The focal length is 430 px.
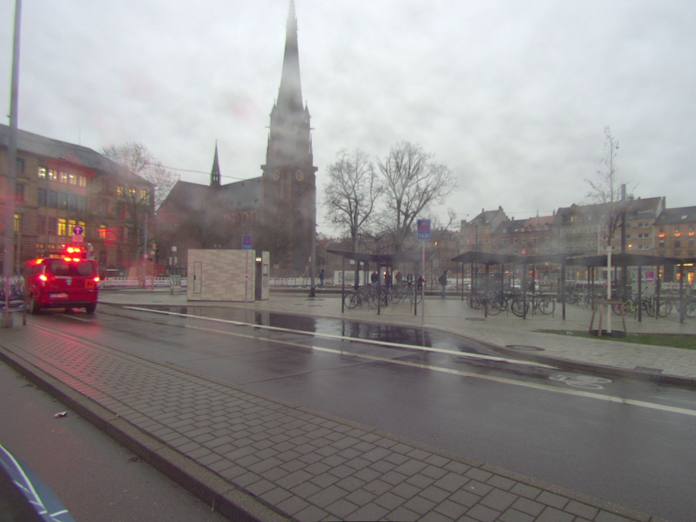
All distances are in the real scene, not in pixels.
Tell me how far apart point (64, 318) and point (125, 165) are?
55496 millimetres

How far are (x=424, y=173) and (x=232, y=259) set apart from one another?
1815 inches

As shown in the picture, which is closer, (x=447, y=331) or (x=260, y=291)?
(x=447, y=331)

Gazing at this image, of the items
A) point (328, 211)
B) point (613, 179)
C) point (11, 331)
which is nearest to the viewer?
point (11, 331)

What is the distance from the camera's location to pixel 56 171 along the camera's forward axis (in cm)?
7475

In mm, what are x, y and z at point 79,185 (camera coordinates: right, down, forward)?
(-47041, -12986, 78474)

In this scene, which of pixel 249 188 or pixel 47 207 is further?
pixel 47 207

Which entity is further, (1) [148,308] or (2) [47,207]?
(2) [47,207]

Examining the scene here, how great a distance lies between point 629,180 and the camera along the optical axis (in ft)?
38.6

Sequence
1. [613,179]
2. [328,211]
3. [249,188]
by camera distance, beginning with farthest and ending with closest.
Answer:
[328,211] → [249,188] → [613,179]

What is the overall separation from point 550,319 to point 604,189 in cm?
669

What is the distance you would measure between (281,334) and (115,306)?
1374cm

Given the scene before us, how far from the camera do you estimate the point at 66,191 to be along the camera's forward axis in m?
76.5

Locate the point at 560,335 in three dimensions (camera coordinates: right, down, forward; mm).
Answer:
(5837, 1995, 11671)

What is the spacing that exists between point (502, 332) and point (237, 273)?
15371mm

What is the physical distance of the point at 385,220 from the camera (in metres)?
66.9

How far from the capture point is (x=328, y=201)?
62.4 m

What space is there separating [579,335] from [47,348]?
13.1 m

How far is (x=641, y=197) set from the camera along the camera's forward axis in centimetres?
1148

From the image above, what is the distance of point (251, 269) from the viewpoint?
77.1 ft

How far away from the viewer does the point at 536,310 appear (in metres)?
18.5

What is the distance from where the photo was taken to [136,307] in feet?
68.8

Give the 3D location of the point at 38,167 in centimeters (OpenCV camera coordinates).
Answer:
(-4927, -1452, 7145)
